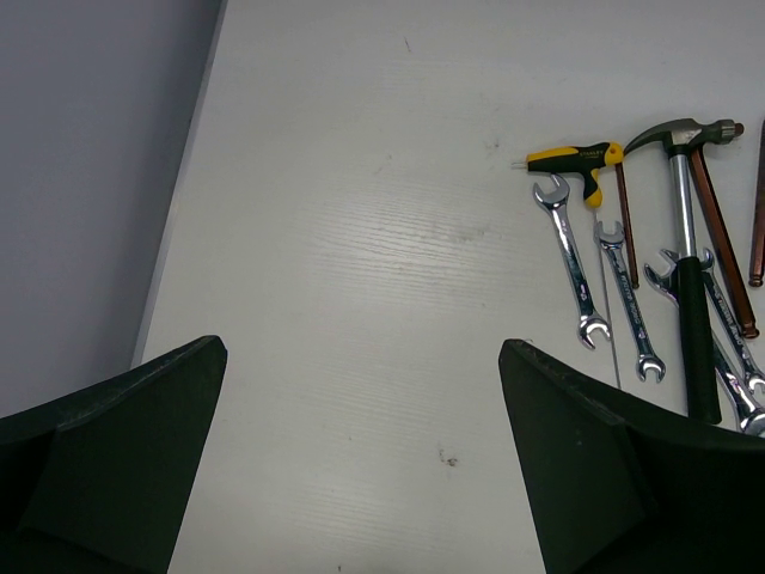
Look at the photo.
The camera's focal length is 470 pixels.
Going straight to the hammer located at (x=681, y=136) from the yellow-and-black T-handle key located at (x=562, y=160), does the wrist move toward the image's right or left side?
right
Relative to the hammer located at (x=681, y=136), is steering to the left a move toward or away from it?
away from
